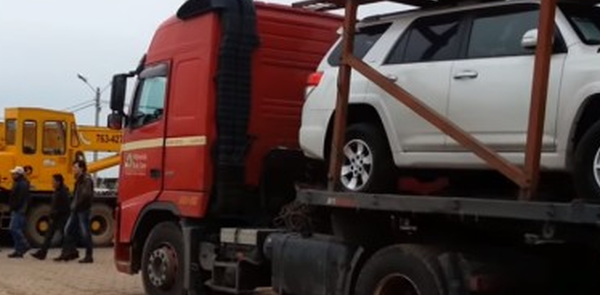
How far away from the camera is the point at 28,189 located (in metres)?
18.5

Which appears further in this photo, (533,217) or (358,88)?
(358,88)

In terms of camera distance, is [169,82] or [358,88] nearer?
[358,88]

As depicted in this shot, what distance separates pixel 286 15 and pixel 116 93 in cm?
234

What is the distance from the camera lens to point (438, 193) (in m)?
8.10

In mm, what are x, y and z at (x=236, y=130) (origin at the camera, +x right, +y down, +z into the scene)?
(-643, -171, 10080)

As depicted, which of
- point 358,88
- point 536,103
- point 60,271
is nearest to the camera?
point 536,103

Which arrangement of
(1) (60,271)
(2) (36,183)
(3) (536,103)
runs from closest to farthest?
1. (3) (536,103)
2. (1) (60,271)
3. (2) (36,183)

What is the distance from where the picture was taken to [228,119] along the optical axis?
10033 mm

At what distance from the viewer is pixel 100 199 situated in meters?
20.8

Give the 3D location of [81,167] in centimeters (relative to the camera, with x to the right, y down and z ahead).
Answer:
(-367, 34, 1651)

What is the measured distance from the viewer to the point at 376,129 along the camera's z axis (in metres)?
8.03

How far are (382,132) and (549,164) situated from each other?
1683 mm

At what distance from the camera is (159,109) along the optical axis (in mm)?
10966

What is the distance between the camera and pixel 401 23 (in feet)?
26.8

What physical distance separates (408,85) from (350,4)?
34.5 inches

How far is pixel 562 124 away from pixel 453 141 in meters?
0.96

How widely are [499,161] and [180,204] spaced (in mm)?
4497

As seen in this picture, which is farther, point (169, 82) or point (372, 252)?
point (169, 82)

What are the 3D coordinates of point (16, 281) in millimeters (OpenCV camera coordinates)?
(-3799, 1801, 13193)

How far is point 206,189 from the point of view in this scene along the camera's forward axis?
10016mm

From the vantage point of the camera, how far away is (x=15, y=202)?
18.0m

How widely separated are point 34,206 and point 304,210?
40.9 feet
